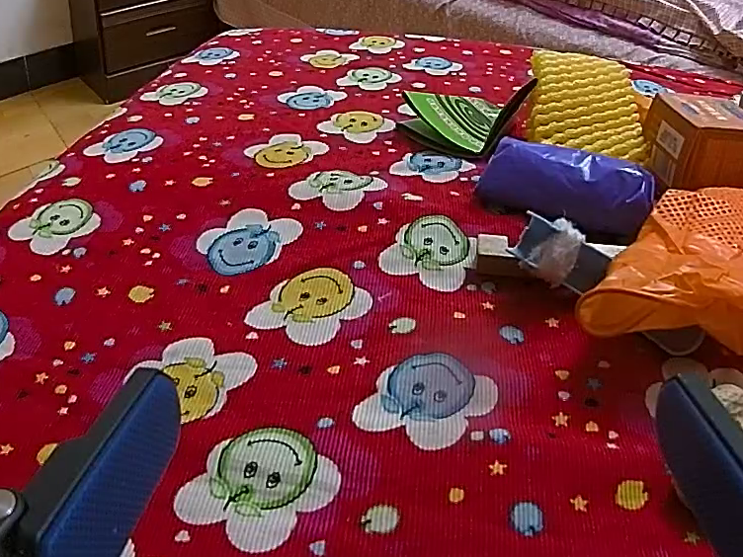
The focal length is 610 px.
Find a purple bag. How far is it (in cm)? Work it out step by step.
Location: (568, 185)
Endpoints: (486, 166), (651, 208)
Size in pixels = √((651 − 486)² + (208 − 166)²) = 170 px
True size ≈ 7.2 cm
Distance = focal length × true size ÷ size in pixels = 610 × 7.2 ÷ 170 = 25.8 cm
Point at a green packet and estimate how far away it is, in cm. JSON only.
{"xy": [459, 120], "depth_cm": 32.3}
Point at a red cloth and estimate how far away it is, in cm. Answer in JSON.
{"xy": [272, 303], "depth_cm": 20.3}
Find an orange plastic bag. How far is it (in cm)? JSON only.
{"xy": [716, 283], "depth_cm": 16.9}
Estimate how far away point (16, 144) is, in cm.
143.1
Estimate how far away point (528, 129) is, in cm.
29.4
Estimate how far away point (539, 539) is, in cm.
13.2
